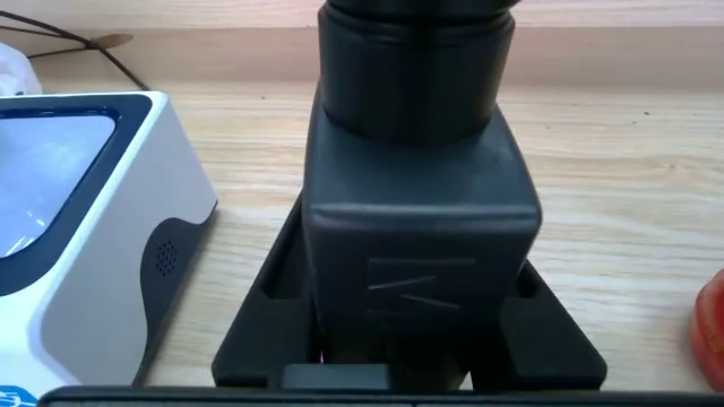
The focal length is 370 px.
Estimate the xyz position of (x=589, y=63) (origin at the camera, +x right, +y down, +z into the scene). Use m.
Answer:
(0.191, -0.116, 0.304)

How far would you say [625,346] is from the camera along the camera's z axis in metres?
0.140

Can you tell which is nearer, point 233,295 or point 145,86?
point 233,295

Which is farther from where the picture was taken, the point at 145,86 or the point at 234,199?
the point at 145,86

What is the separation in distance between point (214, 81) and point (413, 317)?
0.315 m

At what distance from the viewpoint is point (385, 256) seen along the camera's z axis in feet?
0.198

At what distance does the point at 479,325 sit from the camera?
0.075 meters

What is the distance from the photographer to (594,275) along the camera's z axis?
162mm

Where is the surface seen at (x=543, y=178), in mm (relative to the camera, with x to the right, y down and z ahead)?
(105, -14, 210)

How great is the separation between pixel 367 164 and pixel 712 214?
214 millimetres

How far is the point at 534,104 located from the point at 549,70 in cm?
5.7

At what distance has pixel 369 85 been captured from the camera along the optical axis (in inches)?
2.35

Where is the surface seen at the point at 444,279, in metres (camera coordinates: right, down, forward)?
(0.015, 0.014, 0.065)

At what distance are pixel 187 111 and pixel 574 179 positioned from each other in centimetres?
27.6

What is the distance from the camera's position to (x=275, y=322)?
2.89 inches

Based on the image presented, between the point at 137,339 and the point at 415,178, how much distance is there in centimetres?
12.4

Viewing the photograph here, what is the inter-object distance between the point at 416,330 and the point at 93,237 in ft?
0.335

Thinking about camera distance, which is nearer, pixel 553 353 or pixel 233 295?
pixel 553 353

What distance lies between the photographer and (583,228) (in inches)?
7.13

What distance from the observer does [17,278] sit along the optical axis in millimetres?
99

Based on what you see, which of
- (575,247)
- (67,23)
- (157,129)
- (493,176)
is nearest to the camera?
(493,176)

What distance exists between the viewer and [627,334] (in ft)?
0.470

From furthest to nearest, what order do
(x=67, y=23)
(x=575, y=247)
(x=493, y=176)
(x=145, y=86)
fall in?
(x=67, y=23), (x=145, y=86), (x=575, y=247), (x=493, y=176)
